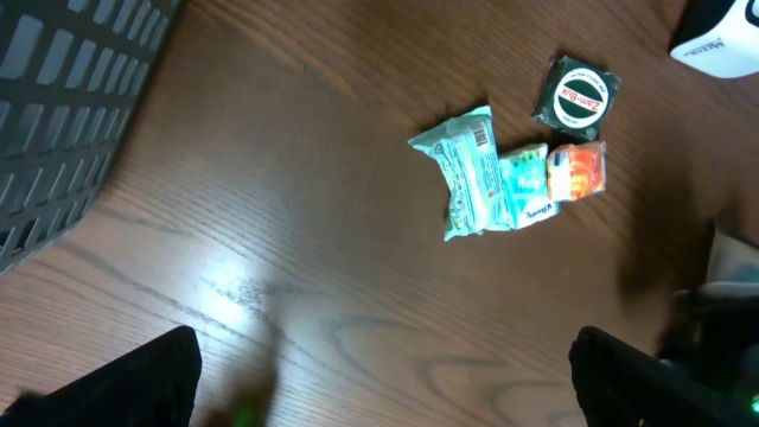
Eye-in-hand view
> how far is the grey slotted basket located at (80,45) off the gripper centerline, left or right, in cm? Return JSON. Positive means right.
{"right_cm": -15.8}
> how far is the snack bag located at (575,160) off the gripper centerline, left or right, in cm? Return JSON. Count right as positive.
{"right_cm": 18.0}
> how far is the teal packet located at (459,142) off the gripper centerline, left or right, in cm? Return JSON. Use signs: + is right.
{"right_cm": 6.9}
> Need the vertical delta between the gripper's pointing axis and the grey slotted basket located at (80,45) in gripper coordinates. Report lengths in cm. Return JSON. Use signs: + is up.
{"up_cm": 6.4}
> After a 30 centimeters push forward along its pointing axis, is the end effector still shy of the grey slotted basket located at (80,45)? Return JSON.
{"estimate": false}
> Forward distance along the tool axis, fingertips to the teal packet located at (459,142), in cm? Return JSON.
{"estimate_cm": 26.8}
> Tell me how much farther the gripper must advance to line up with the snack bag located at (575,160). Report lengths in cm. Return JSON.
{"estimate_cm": 27.2}
